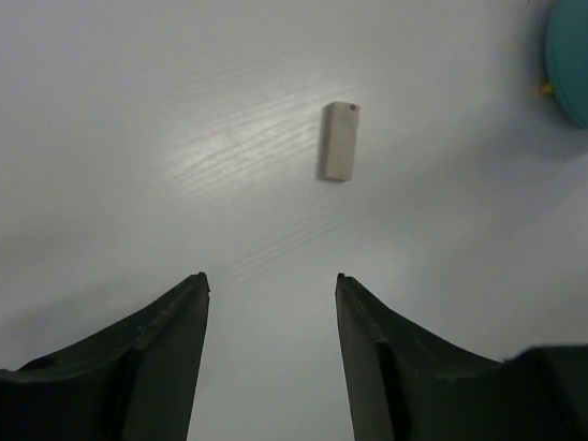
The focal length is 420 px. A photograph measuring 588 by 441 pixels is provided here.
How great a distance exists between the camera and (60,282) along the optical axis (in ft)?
0.811

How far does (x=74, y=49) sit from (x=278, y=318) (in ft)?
0.697

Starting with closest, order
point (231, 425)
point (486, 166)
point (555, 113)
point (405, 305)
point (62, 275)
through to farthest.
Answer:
1. point (62, 275)
2. point (231, 425)
3. point (405, 305)
4. point (486, 166)
5. point (555, 113)

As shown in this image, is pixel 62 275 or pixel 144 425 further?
pixel 62 275

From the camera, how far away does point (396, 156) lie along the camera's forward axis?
325mm

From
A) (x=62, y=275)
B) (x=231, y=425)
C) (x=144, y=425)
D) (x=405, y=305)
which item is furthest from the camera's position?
(x=405, y=305)

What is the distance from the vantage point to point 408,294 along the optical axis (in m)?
0.334

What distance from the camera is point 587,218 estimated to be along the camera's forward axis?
402 mm

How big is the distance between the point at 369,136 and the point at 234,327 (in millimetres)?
170

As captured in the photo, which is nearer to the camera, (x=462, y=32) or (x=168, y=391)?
(x=168, y=391)

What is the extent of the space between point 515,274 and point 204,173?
11.22 inches

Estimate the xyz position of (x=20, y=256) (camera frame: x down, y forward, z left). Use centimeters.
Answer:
(2.1, 24.0, 15.9)

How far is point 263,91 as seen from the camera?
28.7 cm

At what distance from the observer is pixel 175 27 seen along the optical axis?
265 mm

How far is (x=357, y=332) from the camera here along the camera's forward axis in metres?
0.108

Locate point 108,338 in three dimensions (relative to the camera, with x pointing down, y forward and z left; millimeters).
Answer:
(25, 89, 40)

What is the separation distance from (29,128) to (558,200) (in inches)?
16.69

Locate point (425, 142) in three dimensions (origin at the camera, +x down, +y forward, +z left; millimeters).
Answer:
(-62, 334, -104)

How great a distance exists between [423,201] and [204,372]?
0.209 m

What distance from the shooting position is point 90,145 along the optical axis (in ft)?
0.823

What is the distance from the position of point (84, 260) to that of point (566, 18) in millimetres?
396

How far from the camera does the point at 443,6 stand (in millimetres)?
335

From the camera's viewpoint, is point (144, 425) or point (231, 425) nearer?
point (144, 425)
